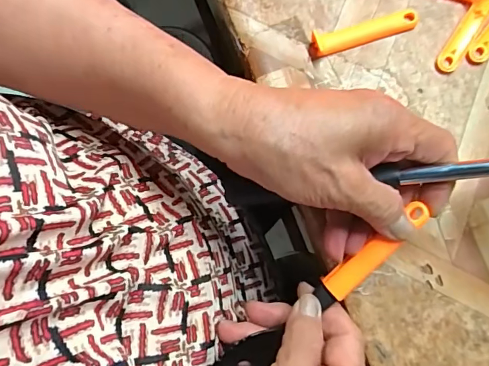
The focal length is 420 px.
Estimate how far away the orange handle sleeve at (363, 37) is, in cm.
29.5
